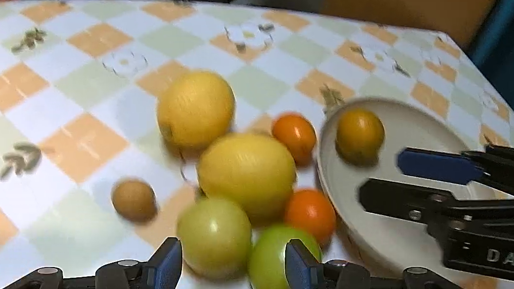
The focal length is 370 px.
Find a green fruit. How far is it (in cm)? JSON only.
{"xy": [214, 230], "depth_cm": 20.6}
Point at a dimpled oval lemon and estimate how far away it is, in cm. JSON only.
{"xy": [195, 111], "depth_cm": 25.6}
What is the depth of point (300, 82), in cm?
38.2
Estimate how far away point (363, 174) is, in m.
0.31
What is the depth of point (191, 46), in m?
0.39
